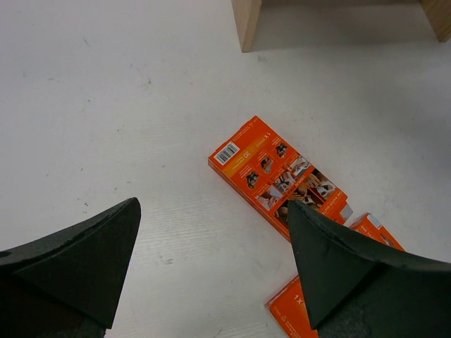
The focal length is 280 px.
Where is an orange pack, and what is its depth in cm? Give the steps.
Location: (256, 161)
Endpoints: (257, 210), (306, 159)
Apparent size = √((306 - 257)² + (210 - 159)²) = 71 px
Physical size ≈ 10.1 cm
Depth = focal length · physical size / apparent size = 280 · 10.1 / 71 = 39.8 cm
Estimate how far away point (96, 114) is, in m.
0.412
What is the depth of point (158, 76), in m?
0.443
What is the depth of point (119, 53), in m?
0.451
